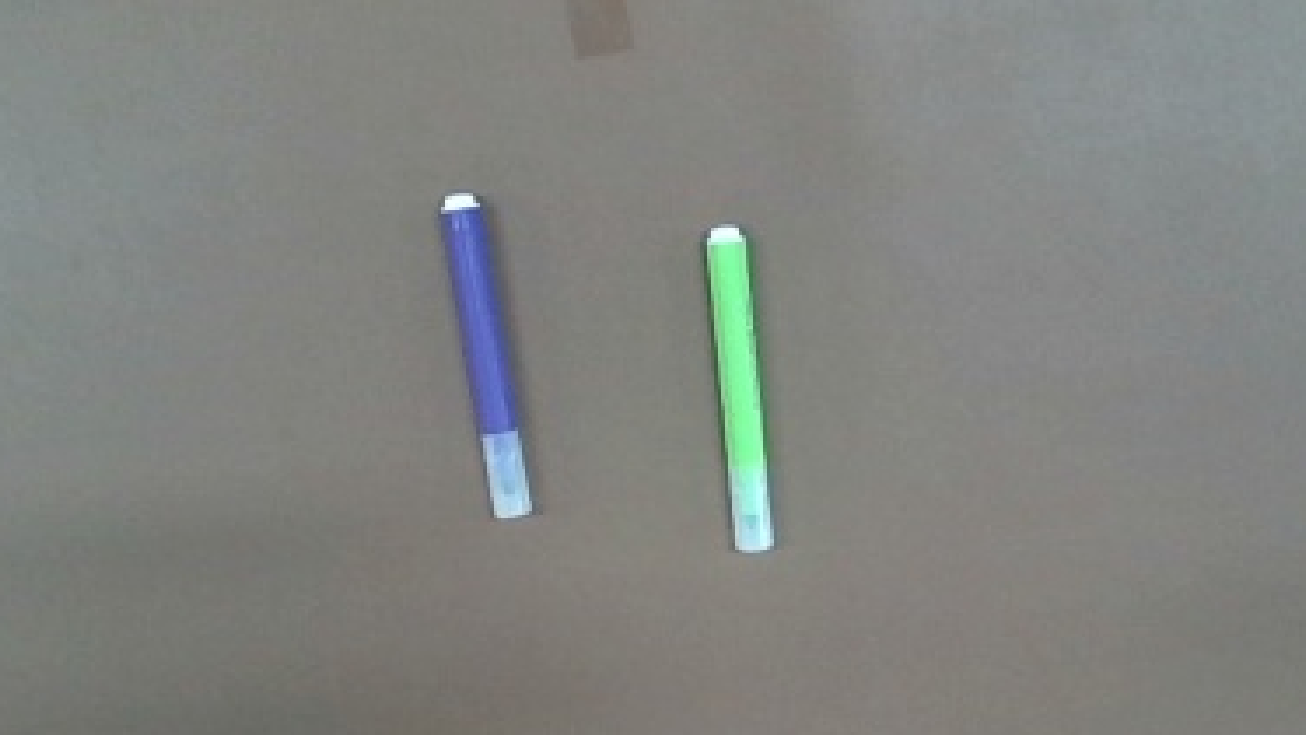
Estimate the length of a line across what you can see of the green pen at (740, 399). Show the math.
Actual span ≈ 13.4 cm
Endpoints: (724, 225), (755, 549)
Span in the image = √((755 − 724)² + (549 − 225)²) = 325 px
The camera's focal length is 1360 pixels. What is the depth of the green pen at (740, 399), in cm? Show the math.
Distance = focal length × actual span / span in the image = 1360 × 13.4 / 325 = 56.1 cm
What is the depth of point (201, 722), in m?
0.58
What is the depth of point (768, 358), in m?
0.56
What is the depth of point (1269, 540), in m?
0.57
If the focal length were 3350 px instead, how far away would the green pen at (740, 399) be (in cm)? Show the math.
Distance = focal length × actual span / span in the image = 3350 × 13.4 / 325 = 138.1 cm
